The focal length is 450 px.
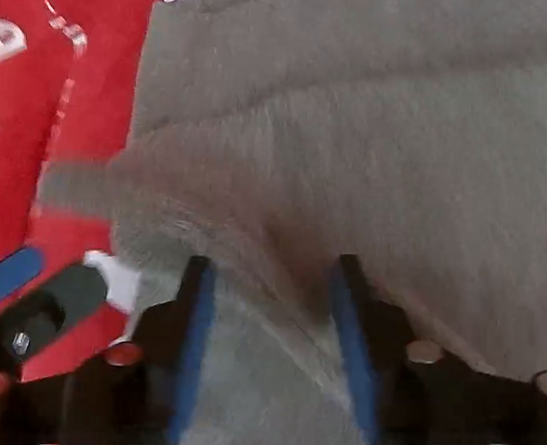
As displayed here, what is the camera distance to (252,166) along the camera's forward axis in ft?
0.491

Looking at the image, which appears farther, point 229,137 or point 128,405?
point 229,137

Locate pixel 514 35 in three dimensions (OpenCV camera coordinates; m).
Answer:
(0.079, -0.057, 0.120)

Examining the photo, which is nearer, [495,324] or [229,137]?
[495,324]

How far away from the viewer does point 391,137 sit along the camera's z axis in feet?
0.443

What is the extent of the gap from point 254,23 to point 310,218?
9.3 cm

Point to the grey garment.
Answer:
[536,99]

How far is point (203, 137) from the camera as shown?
15.8cm

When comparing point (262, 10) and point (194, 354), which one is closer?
point (194, 354)

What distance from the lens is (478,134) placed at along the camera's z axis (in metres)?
0.124

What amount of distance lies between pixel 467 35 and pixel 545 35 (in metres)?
0.027

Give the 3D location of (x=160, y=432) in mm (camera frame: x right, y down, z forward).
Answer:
(-19, 37, 70)

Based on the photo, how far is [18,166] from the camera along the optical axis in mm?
438

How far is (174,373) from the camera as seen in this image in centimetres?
8.1

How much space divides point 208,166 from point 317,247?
4.8 cm

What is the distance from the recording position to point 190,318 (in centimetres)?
9.8

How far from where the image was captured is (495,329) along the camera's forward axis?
114mm

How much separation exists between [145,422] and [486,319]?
0.093 meters
